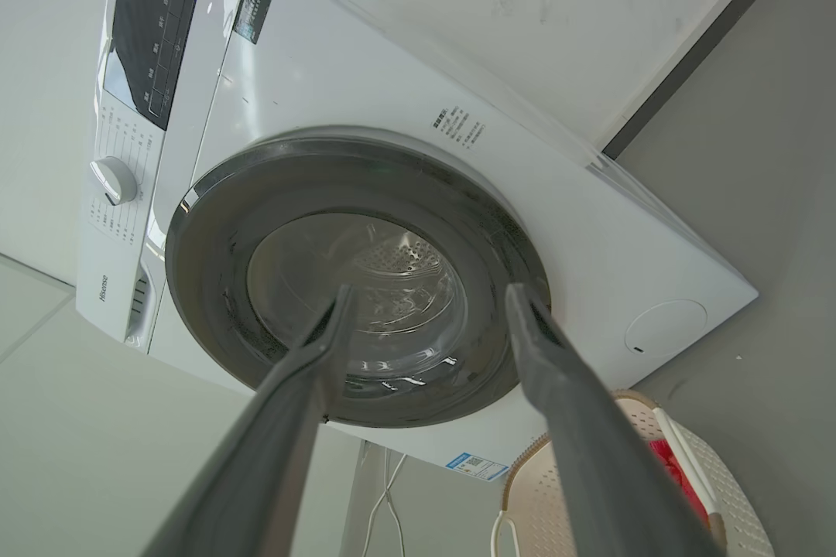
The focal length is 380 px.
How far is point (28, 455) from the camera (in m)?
0.846
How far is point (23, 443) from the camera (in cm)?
85.5
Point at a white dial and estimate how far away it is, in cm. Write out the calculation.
Position in the image: (115, 180)
Endpoints: (106, 157), (124, 203)
Apparent span = sqrt((124 - 106)**2 + (203 - 157)**2) = 49 px
Physical span ~ 5.5 cm
Depth = focal length * physical span / apparent span = 380 * 5.5 / 49 = 42.7 cm
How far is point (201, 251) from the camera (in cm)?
44.9
